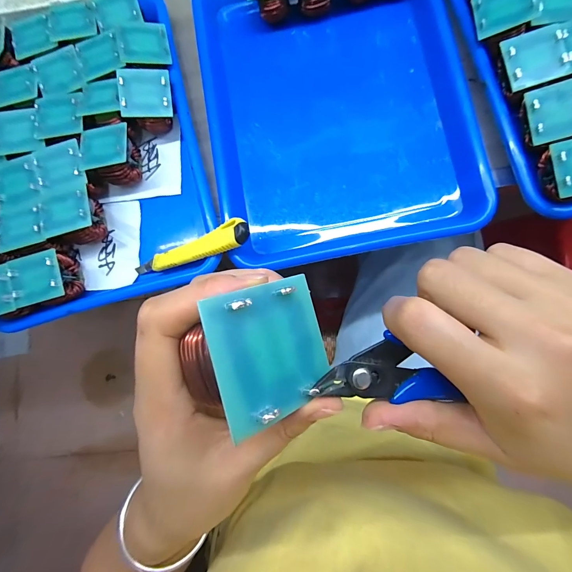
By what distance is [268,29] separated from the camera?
32.7 cm

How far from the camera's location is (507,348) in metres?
0.099

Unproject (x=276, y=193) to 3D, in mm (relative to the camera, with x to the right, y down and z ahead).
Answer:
(-9, -99, 314)

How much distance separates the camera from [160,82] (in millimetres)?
293

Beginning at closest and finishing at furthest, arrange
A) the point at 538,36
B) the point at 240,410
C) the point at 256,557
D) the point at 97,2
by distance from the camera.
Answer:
the point at 240,410 → the point at 256,557 → the point at 538,36 → the point at 97,2

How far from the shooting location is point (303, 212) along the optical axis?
306 mm

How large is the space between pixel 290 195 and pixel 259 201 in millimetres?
32

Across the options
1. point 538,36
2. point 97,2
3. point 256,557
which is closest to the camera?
point 256,557

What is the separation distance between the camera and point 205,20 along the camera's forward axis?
31.6cm

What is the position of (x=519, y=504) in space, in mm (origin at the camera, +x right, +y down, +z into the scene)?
(165, 152, 213)

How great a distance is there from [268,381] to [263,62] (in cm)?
36.0

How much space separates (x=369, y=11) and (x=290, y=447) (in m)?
0.453

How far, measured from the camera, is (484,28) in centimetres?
25.0

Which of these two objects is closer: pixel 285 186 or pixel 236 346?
pixel 236 346

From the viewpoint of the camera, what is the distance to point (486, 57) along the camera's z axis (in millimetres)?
259

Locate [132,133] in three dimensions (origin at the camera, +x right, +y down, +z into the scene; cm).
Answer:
(-16.7, -16.9, 33.2)

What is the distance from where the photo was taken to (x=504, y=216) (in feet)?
2.145

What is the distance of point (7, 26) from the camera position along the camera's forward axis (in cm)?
32.0

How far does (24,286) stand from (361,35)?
426mm

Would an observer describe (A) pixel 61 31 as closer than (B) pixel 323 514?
No

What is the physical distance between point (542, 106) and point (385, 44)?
171 millimetres

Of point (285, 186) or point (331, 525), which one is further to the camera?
point (285, 186)

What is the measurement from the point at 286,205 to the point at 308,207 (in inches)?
0.95
